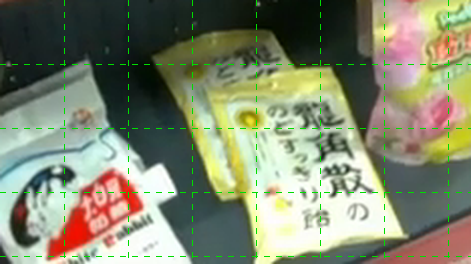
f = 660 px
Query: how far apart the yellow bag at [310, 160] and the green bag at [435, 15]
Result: Around 16.5 cm.
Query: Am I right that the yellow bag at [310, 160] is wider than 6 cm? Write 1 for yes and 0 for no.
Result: 1
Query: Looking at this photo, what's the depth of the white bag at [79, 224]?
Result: Estimated at 52.4 cm.
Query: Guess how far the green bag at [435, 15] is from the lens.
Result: The camera is 53.3 cm from the green bag at [435, 15].
